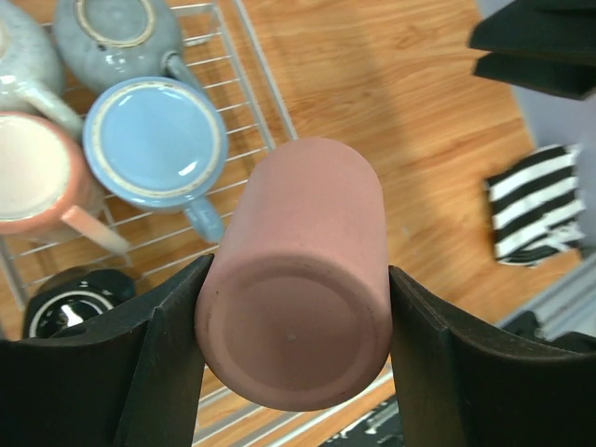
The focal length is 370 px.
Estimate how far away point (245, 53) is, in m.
0.440
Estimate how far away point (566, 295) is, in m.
0.573
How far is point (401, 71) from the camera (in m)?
0.515
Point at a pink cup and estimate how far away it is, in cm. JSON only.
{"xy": [292, 318], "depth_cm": 10.5}
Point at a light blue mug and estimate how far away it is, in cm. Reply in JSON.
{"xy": [155, 143], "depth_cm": 27.1}
